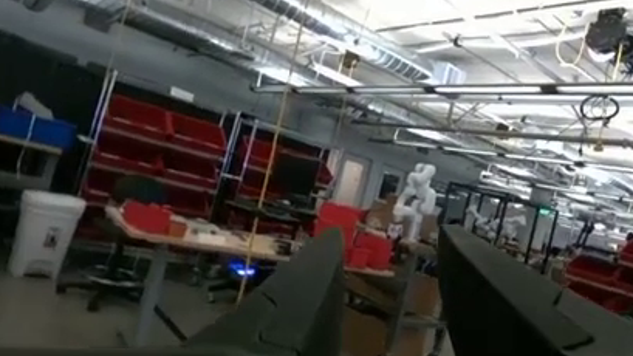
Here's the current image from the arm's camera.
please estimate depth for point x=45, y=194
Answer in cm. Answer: 363 centimetres.
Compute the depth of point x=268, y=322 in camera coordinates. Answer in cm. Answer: 6 centimetres.
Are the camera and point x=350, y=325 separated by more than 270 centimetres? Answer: Yep.
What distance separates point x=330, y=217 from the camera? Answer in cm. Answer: 305 centimetres.
